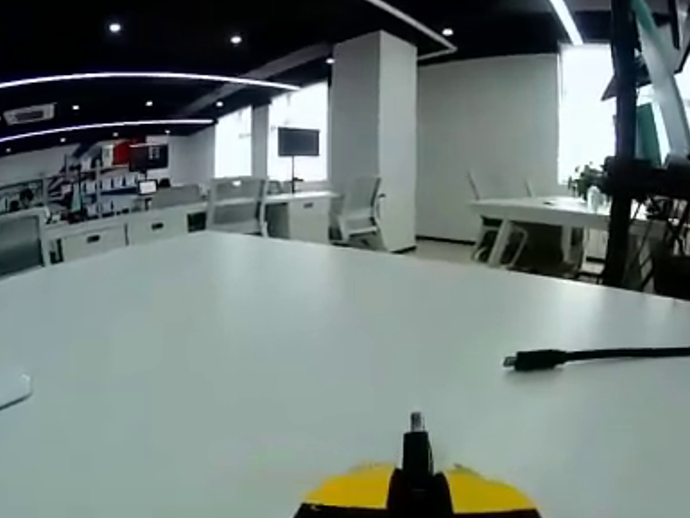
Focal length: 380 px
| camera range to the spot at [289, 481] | 12.0 centimetres |
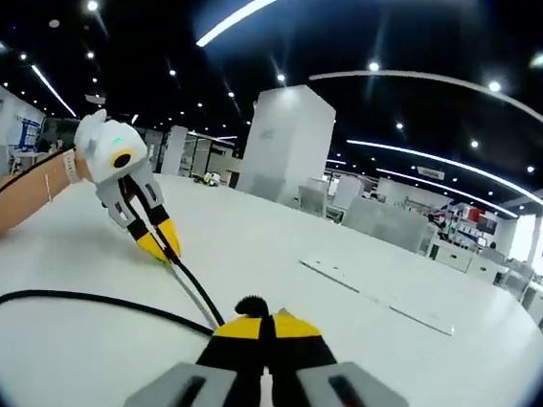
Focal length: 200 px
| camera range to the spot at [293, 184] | 301.2 centimetres |
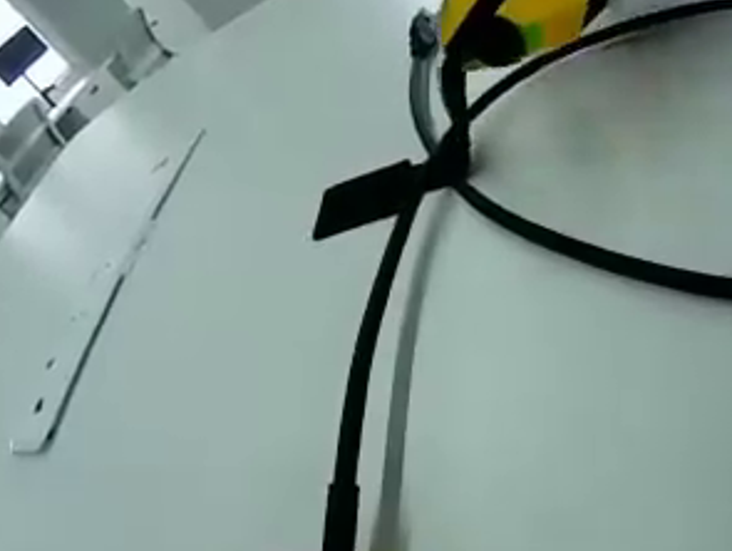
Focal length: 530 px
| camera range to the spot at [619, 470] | 10.4 centimetres |
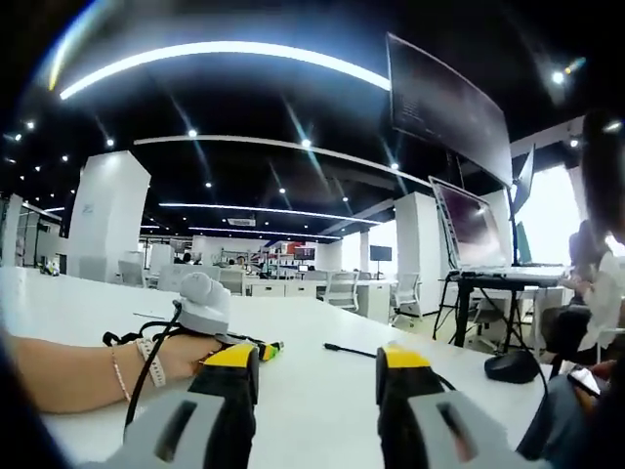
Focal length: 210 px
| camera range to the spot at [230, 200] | 491.7 centimetres |
